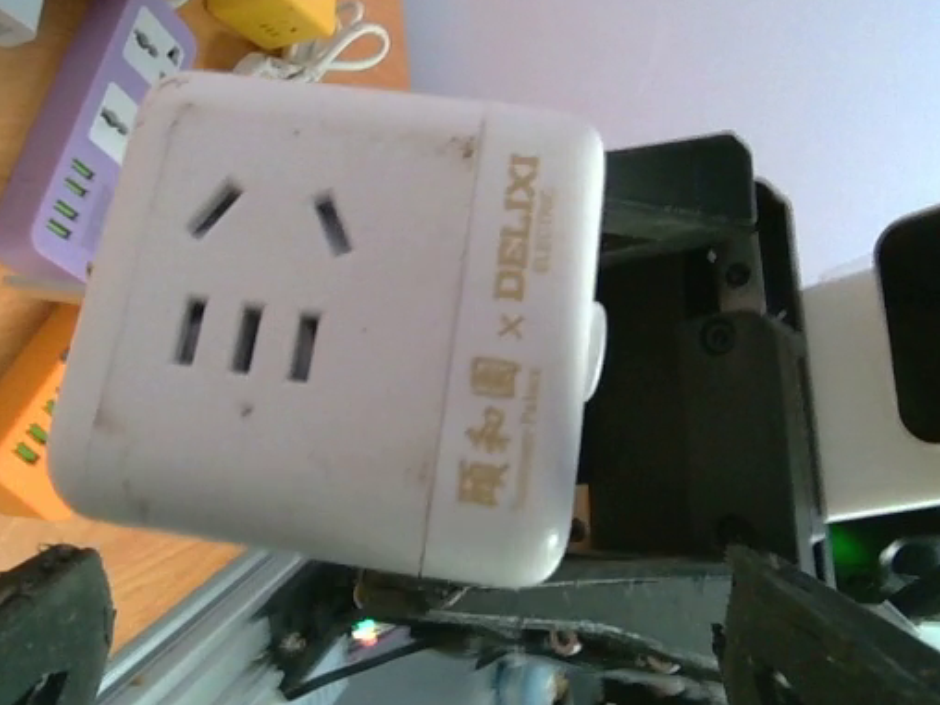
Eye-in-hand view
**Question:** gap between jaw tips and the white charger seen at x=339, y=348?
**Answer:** 0.04 metres

